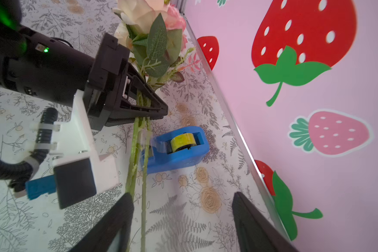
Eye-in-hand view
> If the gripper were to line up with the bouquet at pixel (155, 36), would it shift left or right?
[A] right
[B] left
B
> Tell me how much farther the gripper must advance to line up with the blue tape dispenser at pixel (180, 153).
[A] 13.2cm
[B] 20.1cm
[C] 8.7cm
A
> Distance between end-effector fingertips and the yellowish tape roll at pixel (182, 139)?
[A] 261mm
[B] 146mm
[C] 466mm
B
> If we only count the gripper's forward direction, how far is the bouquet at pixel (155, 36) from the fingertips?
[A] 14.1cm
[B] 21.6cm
A
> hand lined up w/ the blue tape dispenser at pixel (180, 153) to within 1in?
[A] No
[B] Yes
A
